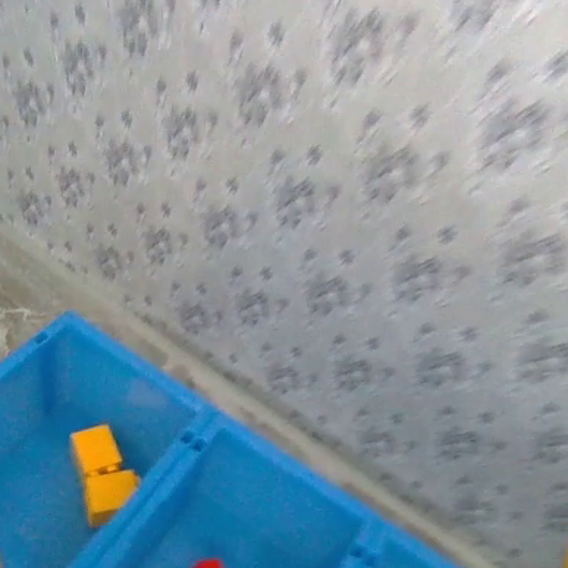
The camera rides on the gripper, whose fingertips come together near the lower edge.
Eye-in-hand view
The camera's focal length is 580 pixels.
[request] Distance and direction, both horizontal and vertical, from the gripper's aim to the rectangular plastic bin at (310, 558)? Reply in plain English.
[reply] The horizontal and vertical correction to target the rectangular plastic bin at (310, 558) is 0.028 metres to the right and 0.308 metres down.
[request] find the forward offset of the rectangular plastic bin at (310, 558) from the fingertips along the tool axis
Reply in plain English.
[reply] The along-axis distance from the fingertips to the rectangular plastic bin at (310, 558) works out to 0.294 metres.
